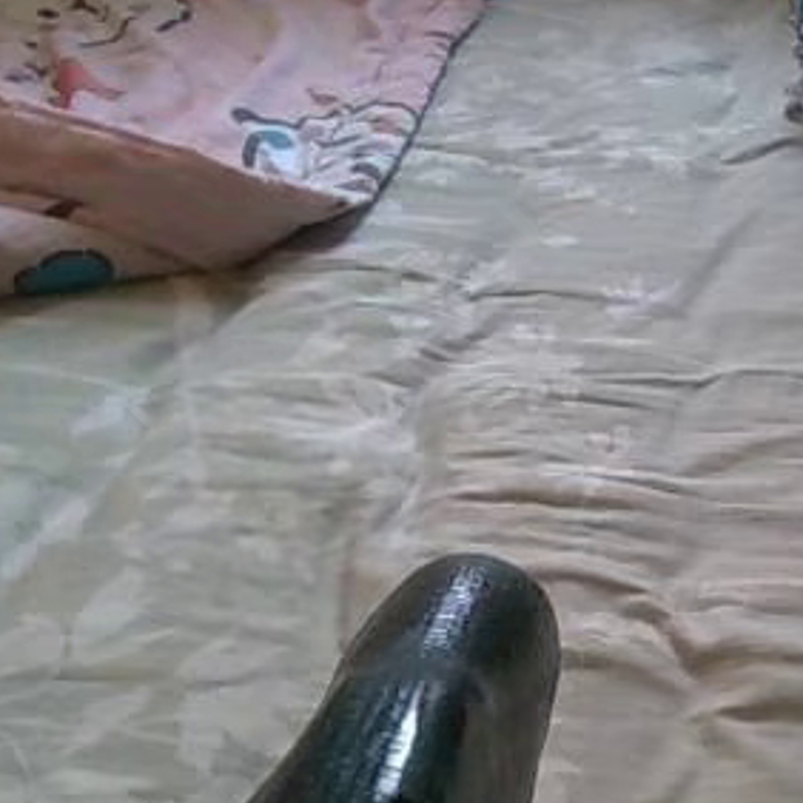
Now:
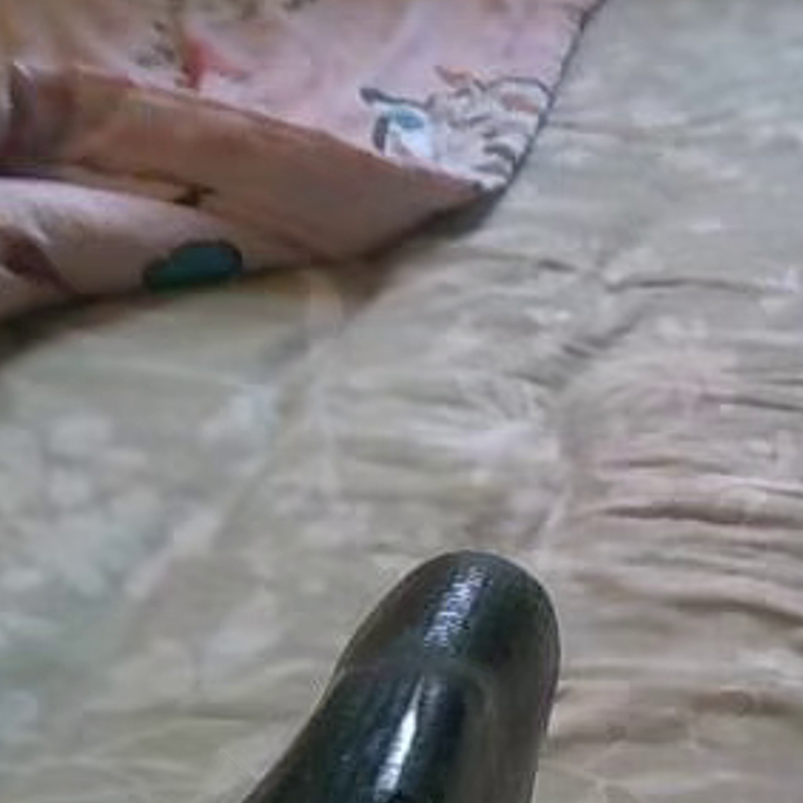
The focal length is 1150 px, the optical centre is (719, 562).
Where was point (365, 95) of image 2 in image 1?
[237, 115]
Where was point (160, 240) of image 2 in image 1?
[31, 250]
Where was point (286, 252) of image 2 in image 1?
[155, 262]
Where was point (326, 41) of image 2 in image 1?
[198, 62]
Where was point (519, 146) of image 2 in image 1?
[385, 166]
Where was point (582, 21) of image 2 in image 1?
[451, 47]
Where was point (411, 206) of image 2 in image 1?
[279, 220]
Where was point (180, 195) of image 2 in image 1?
[50, 207]
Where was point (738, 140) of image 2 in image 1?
[595, 162]
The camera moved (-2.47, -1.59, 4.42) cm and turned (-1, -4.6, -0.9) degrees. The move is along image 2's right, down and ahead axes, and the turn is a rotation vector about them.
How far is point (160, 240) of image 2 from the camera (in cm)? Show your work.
Same point in image 1: (31, 250)
Lens distortion: small
With the camera's turn undone = (31, 250) rotated by (1, 4.6, 0.9) degrees = (153, 233)
Shift in x = 153 - 160 = -7 px, too small to triangulate
Depth: about 46.6 cm
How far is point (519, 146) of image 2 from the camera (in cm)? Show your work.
Same point in image 1: (385, 166)
Lens distortion: small
With the camera's turn undone = (385, 166) rotated by (1, 4.6, 0.9) degrees = (488, 147)
Shift in x = 488 - 519 = -31 px
Pixels from centre = 488 - 719 = -231 px
Depth = (focal length * move right - pixels from centre * move ahead) / shift = (1150 * (-2.47) - (-231) * 4.42) / (-31) = (-2840.5 - (-1021.02)) / (-31) = -1819.48 / (-31) = 58.7 cm
